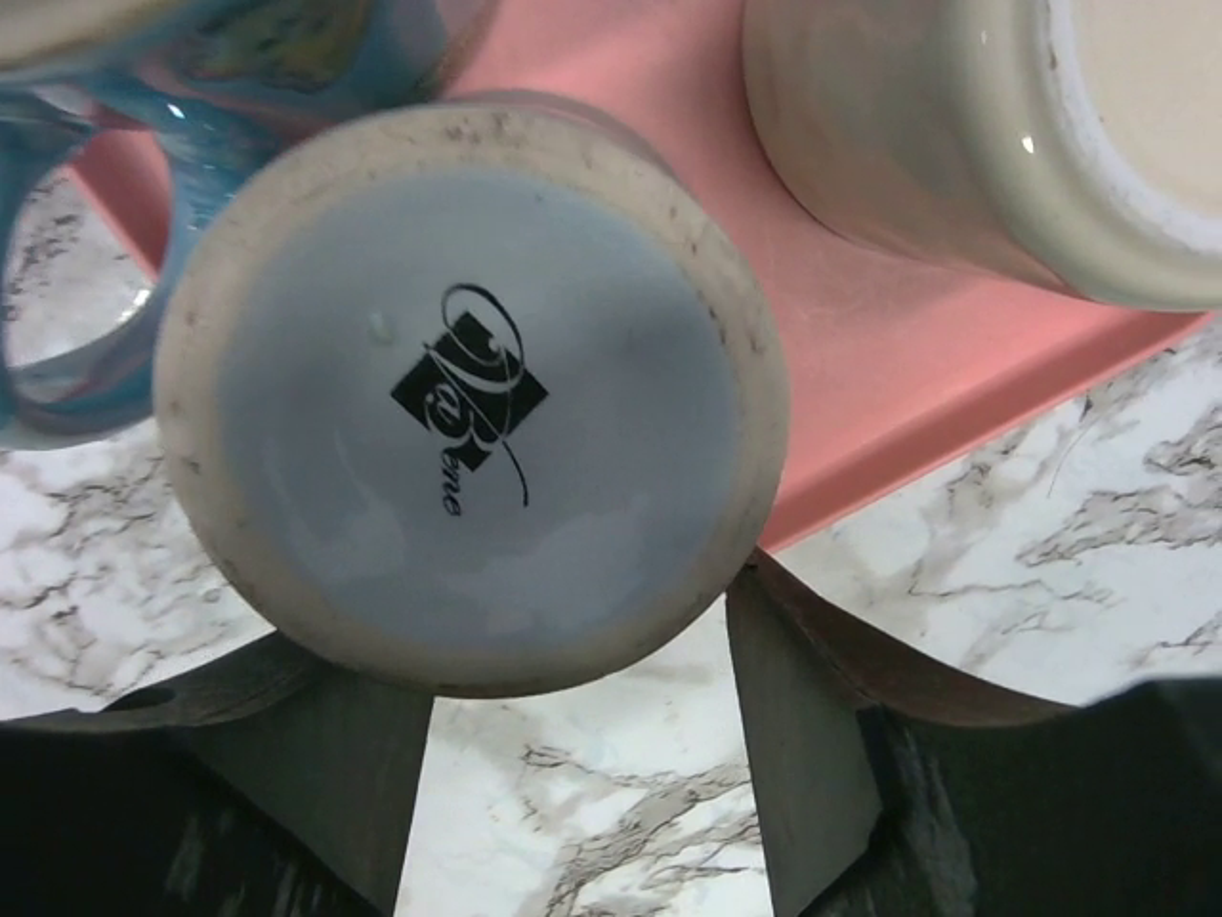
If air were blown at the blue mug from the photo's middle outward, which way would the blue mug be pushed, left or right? left
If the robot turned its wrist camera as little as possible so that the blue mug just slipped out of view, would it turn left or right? right
